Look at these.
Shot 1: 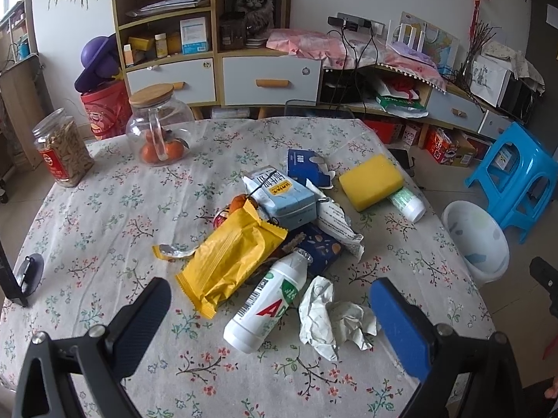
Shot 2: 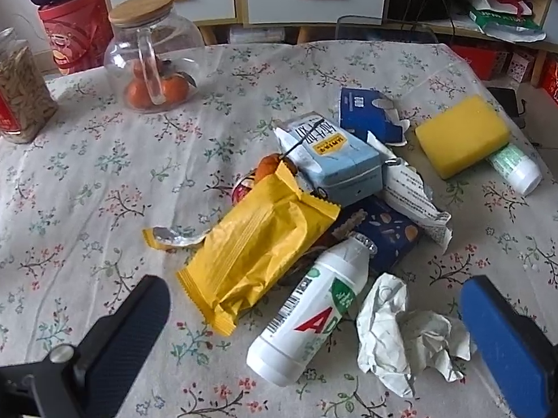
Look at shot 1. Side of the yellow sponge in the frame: right.
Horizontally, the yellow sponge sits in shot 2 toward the right.
